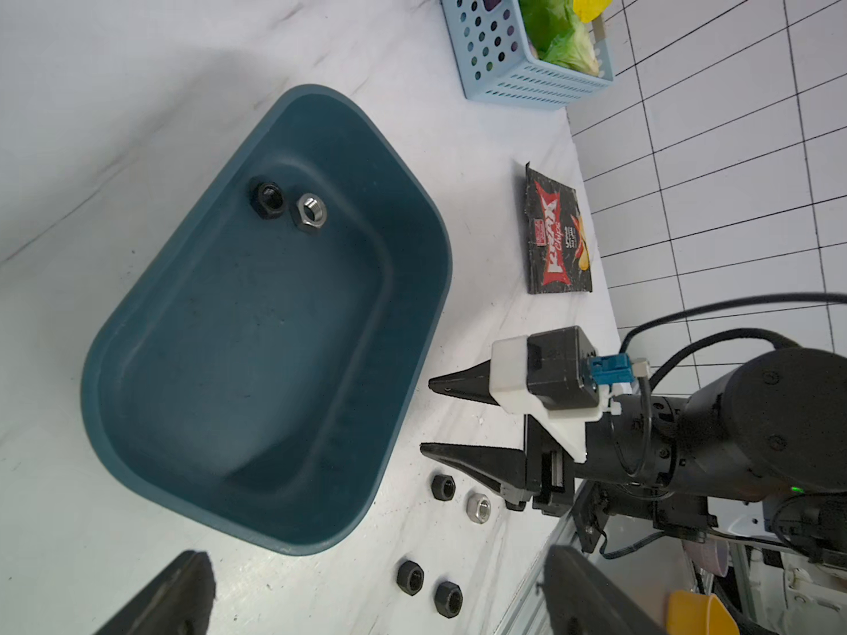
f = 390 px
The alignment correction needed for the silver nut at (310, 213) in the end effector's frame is 0.043 meters to the left and 0.040 meters up.
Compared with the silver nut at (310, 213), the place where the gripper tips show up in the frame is lower.
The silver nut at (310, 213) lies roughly 0.249 meters from the fingertips.
